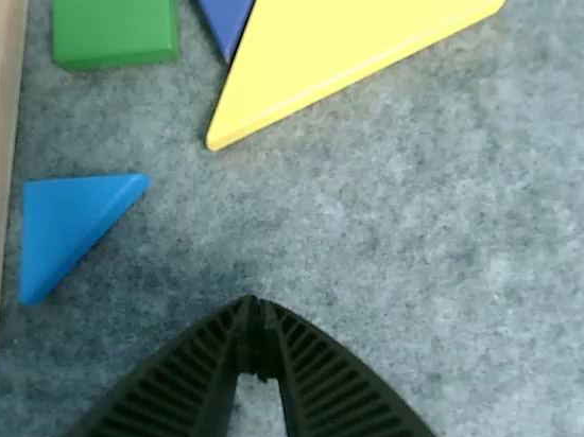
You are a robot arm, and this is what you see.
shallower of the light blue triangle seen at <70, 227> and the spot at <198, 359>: the spot at <198, 359>
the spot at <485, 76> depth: 14.6 centimetres
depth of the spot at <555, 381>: 13.1 centimetres
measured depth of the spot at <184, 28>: 15.0 centimetres
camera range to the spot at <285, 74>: 13.8 centimetres
